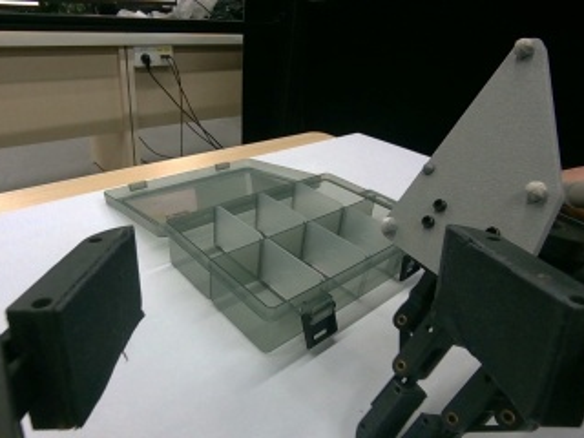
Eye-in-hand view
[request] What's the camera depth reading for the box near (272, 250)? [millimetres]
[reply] Maybe 294 mm.
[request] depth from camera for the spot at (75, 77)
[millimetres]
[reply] Somewhere near 1211 mm.
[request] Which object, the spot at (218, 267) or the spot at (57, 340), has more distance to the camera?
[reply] It would be the spot at (218, 267).
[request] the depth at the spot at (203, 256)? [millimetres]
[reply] Depth: 273 mm.
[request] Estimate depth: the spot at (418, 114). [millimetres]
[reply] 975 mm, roughly.
